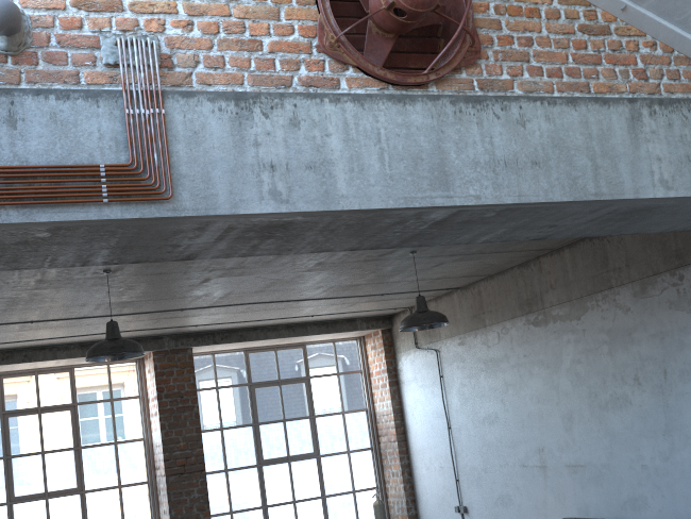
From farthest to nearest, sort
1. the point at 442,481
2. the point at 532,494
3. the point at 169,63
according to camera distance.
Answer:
the point at 442,481
the point at 532,494
the point at 169,63

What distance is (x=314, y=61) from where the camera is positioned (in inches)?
210

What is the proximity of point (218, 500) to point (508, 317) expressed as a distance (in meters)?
5.23

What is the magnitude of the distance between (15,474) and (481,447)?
6193 millimetres

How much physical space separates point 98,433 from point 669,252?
8.22 metres

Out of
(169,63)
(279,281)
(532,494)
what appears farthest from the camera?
(532,494)

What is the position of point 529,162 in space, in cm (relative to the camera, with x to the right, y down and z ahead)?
(110, -58, 560)

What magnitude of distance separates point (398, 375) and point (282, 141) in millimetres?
9456

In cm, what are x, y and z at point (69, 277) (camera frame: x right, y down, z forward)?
(-238, 15, 817)

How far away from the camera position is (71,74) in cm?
479

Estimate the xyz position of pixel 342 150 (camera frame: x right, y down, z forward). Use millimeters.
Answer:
(-14, -594, 5150)

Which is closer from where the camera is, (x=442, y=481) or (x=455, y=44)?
(x=455, y=44)

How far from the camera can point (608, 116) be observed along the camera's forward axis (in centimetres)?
590

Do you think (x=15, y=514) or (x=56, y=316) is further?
(x=15, y=514)

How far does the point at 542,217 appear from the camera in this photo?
603 cm

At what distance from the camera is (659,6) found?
19.9ft

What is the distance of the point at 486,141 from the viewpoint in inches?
217

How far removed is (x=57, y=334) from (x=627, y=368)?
6.63 m

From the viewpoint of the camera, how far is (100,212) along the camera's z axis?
459cm

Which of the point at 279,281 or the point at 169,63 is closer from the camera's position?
the point at 169,63

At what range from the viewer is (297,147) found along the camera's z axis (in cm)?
505

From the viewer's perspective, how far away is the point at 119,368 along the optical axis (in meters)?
13.4

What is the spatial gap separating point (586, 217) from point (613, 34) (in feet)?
3.99
